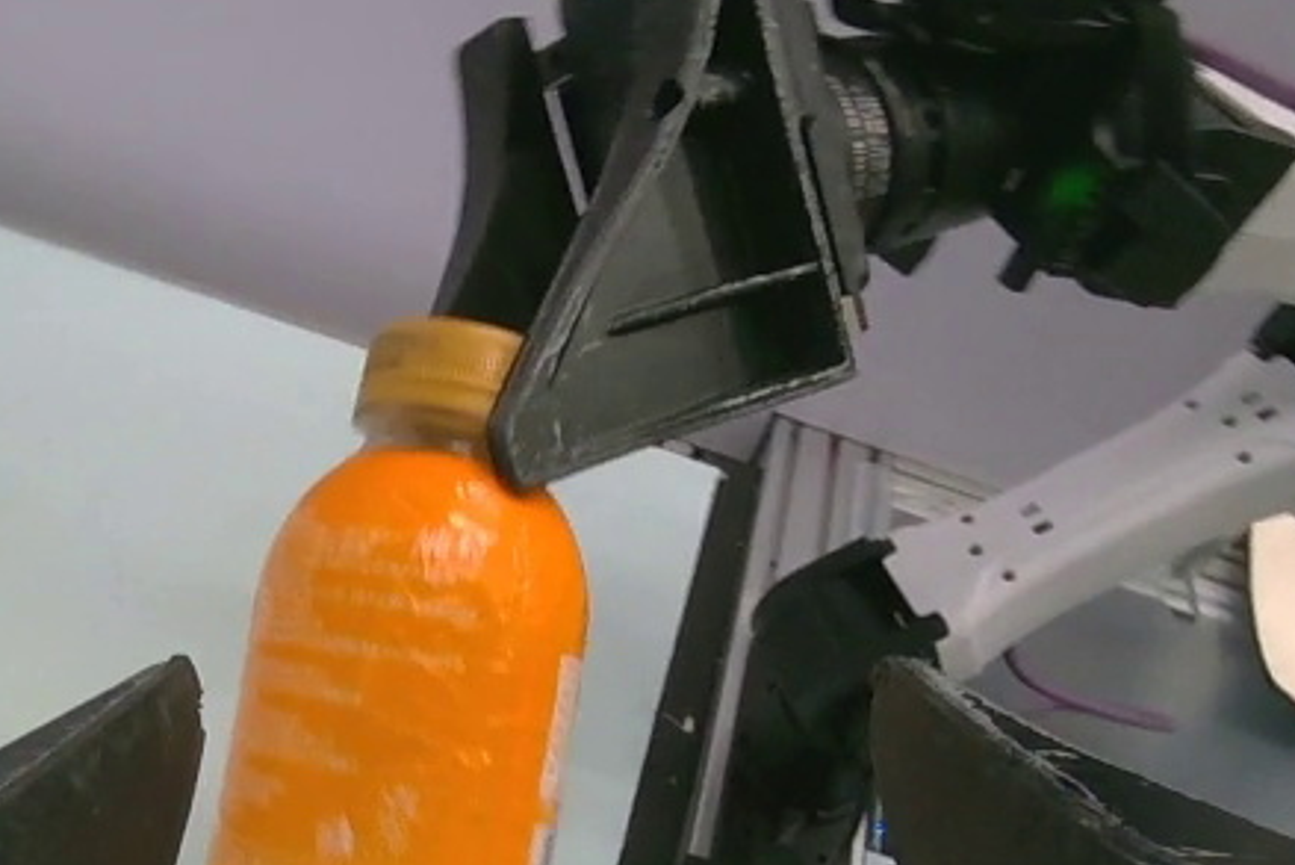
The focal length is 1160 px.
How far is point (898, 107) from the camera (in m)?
0.28
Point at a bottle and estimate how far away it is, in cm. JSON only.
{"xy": [399, 698], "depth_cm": 18.9}
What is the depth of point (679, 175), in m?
0.23
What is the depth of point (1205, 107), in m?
0.32
